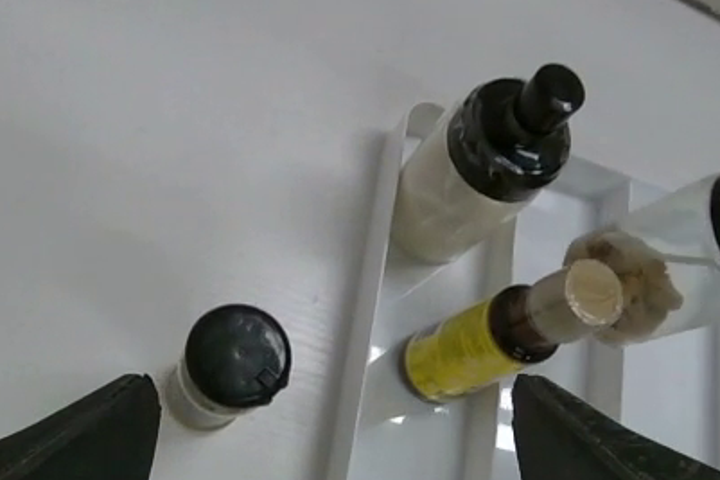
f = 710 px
**Straight-line distance, the cap at (237, 351) to the bottle at (496, 148)?
a. 9.7 cm b. 15.2 cm**
b.

**Give your best guess for how wide the bottle at (496, 148) is.
a. 6.0 cm b. 2.7 cm**
a.

**For the cap at (237, 351) and the bottle at (496, 148), whose distance to the camera is larger?
a. the cap b. the bottle**
b.

**In the real world, how wide is the cap at (237, 351)?
a. 3.9 cm b. 8.5 cm**
a.

